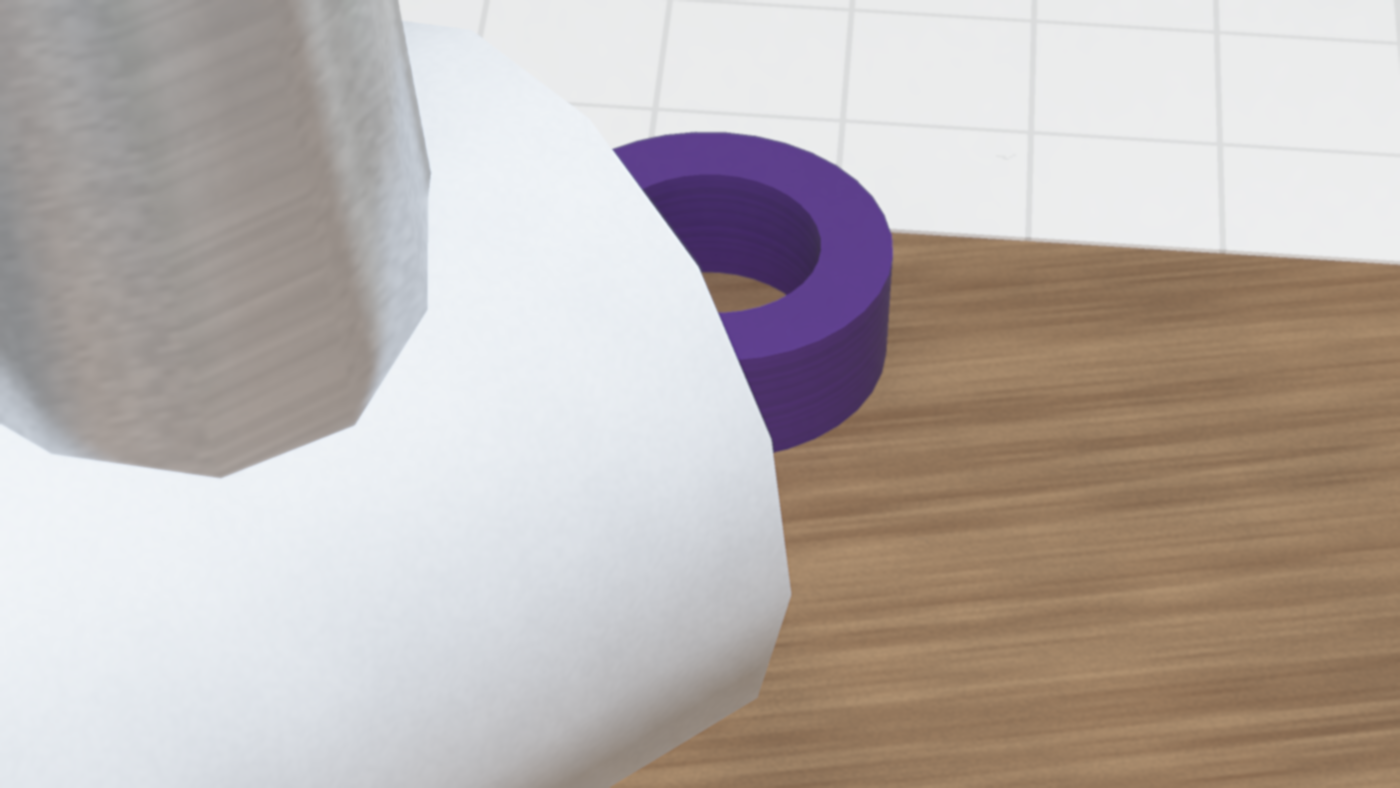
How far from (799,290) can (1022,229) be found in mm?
55

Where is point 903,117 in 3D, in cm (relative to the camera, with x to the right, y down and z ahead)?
(3.2, -4.4, 67.3)

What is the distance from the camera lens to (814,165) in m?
0.634

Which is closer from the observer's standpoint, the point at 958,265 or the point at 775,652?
the point at 775,652

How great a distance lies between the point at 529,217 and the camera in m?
0.379

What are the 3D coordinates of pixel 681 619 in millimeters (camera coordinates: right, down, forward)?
(-2, 21, 386)

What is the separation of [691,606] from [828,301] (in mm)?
227

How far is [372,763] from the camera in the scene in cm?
36.7

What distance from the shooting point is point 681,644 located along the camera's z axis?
1.270 ft

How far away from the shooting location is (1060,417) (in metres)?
0.621

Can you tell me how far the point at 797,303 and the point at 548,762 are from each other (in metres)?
0.232

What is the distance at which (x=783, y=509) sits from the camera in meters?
0.605

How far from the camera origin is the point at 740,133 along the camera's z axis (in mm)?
639

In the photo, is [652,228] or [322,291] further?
[652,228]

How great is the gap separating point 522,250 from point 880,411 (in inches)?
9.76

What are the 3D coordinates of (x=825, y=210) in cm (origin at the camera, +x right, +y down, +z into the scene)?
(1.9, -2.7, 62.6)

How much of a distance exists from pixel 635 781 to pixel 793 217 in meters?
0.104

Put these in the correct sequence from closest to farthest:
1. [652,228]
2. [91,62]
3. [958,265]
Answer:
[91,62], [652,228], [958,265]

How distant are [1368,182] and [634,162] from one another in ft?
0.388

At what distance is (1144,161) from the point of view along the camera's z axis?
66.6cm

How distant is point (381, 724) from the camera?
1.200ft

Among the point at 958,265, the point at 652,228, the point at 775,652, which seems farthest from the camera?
the point at 958,265

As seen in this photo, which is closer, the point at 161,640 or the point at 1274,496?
the point at 161,640
